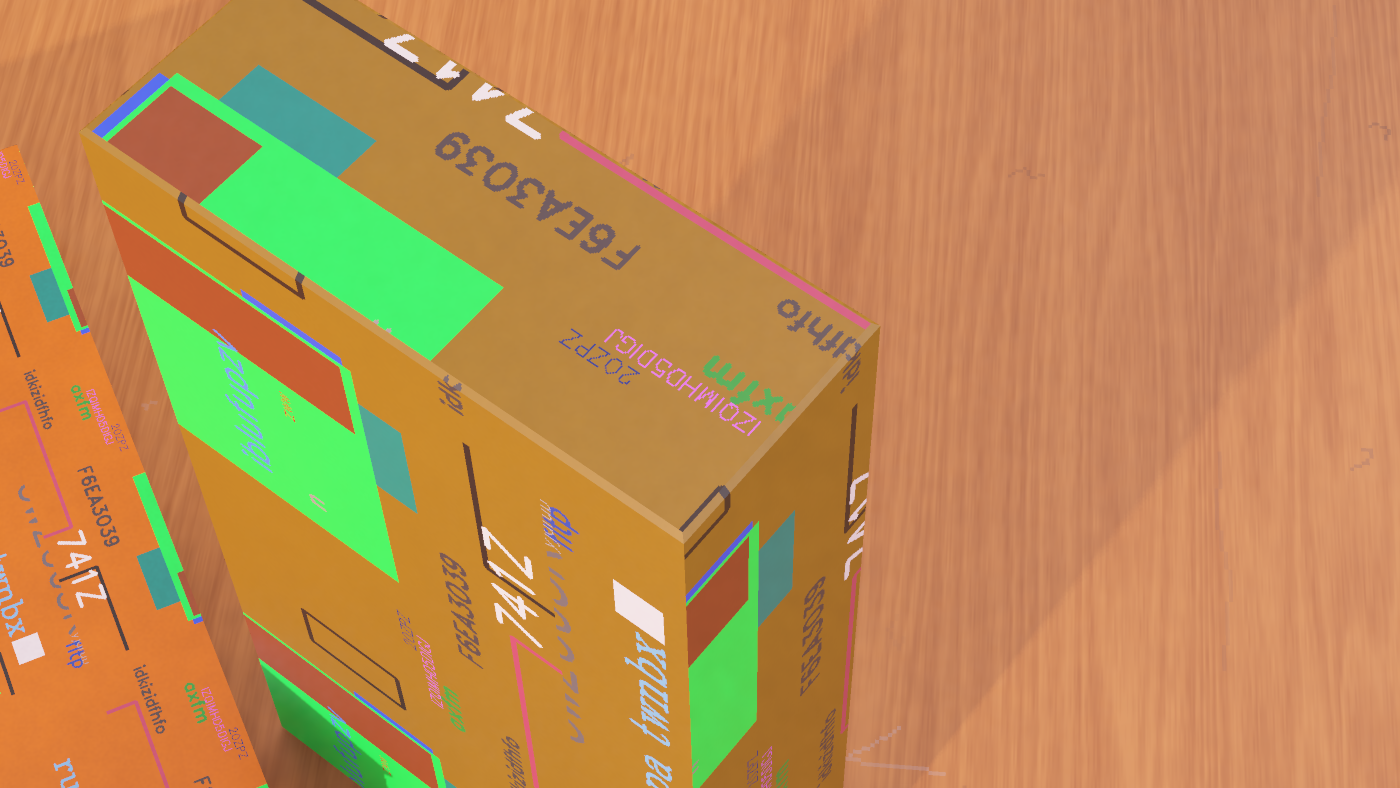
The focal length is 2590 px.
- Does the camera see the spot at pixel [155, 384] at a greater distance than the spot at pixel [126, 775]?
- yes
- Work out how far the spot at pixel [1081, 475] is from the spot at pixel [126, 775]. Round it.
- approximately 19cm
- Distance of the spot at pixel [1081, 475] from camera < 30cm?
- no
- Report the depth value at the spot at pixel [781, 288]. Round it.
- approximately 31cm
- what depth is the spot at pixel [198, 652] at
Round it.
- approximately 45cm
